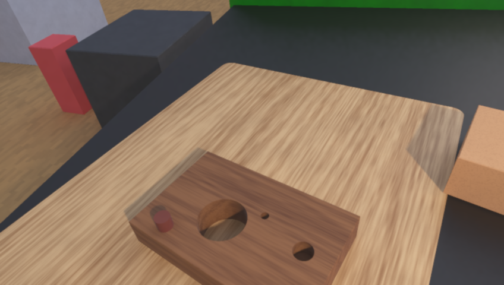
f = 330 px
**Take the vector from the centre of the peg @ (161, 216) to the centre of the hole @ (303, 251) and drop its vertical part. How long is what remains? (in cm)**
12.8cm

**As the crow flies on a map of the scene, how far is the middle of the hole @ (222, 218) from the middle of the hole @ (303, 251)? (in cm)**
8.0cm

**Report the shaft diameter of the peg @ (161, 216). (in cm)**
1.5cm

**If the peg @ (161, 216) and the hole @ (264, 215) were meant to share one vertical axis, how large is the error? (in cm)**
9.3cm

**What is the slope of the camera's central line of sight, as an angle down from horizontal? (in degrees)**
40°

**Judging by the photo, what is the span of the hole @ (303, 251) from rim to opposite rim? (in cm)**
1.8cm

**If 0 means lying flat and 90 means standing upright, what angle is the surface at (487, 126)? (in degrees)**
0°

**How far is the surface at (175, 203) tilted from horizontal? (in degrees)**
0°

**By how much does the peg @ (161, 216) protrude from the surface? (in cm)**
1.3cm

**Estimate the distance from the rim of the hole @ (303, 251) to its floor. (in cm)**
1.7cm

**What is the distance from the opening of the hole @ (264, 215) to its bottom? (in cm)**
0.7cm

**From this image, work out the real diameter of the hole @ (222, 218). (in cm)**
4.8cm

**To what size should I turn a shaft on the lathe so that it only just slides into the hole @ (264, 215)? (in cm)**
0.8cm

